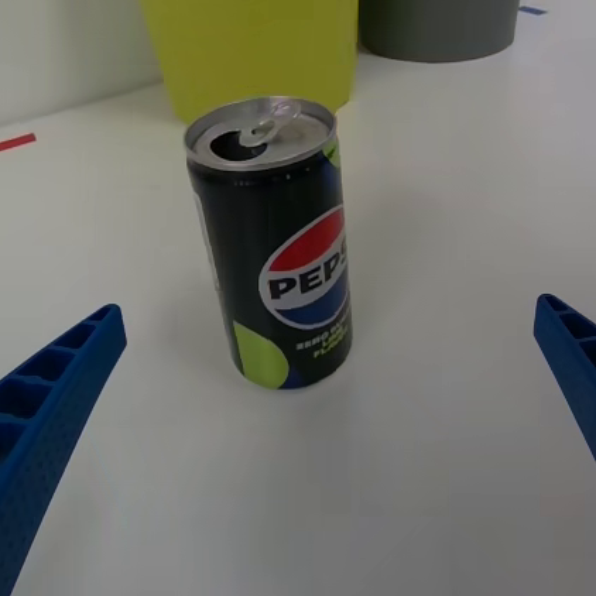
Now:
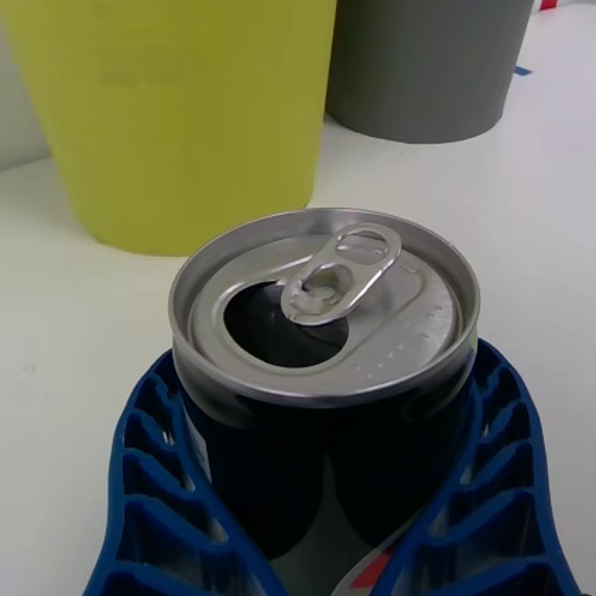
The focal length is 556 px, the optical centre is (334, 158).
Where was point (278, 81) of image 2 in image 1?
out of view
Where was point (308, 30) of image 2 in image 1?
out of view
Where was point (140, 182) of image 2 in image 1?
[222, 73]
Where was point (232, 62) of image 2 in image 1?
out of view
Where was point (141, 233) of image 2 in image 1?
hidden
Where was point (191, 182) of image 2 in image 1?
[257, 72]
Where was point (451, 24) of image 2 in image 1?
out of view
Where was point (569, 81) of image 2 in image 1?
[578, 18]
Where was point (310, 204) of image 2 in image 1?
[346, 101]
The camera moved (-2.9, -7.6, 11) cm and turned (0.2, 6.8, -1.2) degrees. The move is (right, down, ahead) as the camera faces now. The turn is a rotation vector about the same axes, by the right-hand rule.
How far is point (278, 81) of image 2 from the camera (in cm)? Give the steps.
Match in image 1: out of view, so can't triangulate
Depth ~ 27.8 cm
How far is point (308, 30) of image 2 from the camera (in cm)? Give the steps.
Match in image 1: out of view, so can't triangulate
Depth ~ 27.9 cm
